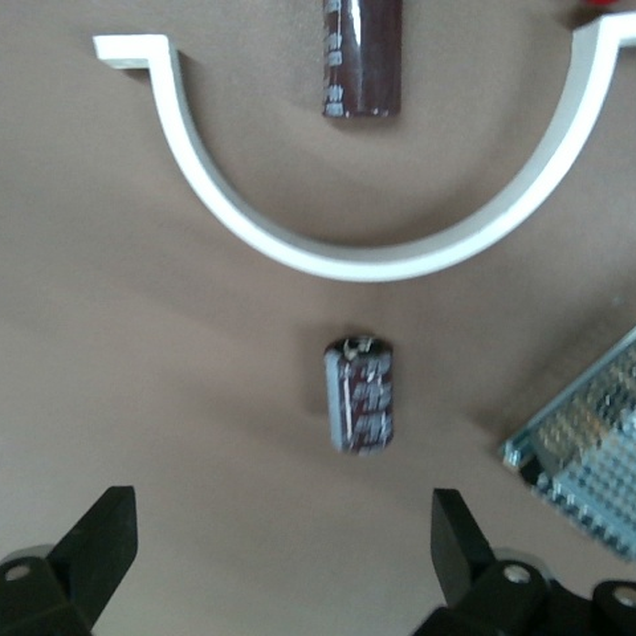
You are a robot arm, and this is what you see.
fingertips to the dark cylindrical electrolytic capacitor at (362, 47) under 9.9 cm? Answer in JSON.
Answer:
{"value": false}
